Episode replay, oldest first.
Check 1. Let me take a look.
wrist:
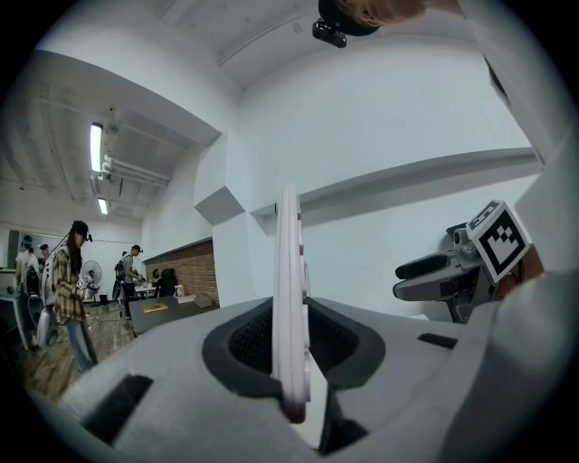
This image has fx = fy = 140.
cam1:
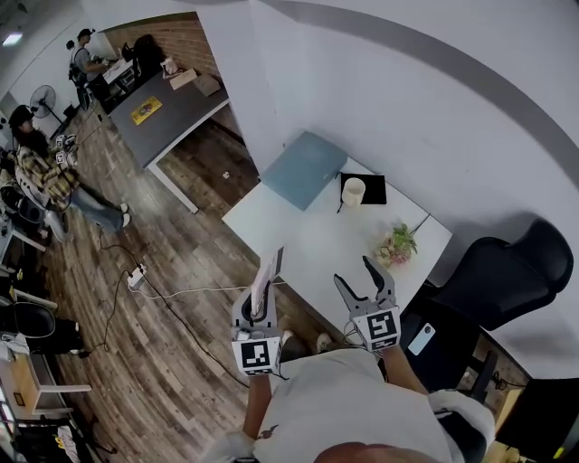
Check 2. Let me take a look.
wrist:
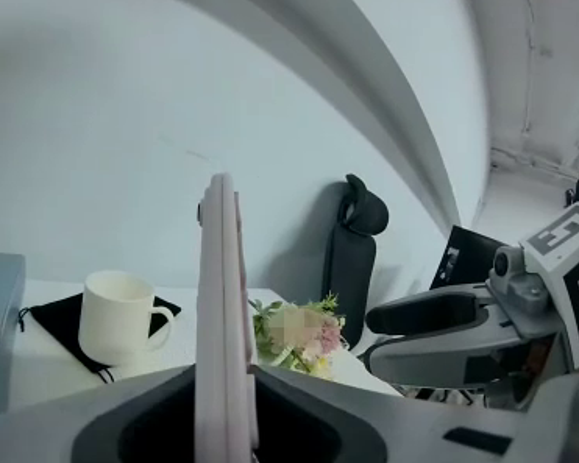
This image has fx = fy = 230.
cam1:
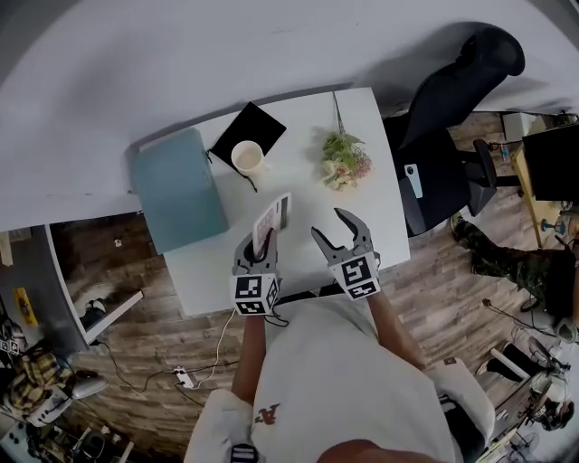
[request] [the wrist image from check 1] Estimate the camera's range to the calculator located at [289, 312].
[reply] Its depth is about 7.4 cm.
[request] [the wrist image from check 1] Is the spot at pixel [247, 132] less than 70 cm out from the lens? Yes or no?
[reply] no
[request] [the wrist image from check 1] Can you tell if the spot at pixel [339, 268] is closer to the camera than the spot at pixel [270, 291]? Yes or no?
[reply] yes
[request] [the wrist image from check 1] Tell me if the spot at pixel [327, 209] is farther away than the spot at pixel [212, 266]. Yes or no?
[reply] no
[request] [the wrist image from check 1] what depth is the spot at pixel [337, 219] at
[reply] Its depth is about 75.5 cm.
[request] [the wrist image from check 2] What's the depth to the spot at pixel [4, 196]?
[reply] 20.1 cm.
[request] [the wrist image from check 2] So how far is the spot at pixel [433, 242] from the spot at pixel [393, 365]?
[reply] Looks like 228.9 cm.
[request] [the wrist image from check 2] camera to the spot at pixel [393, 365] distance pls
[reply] That's 13.6 cm.
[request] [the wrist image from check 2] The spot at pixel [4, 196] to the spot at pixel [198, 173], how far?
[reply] roughly 37.2 cm
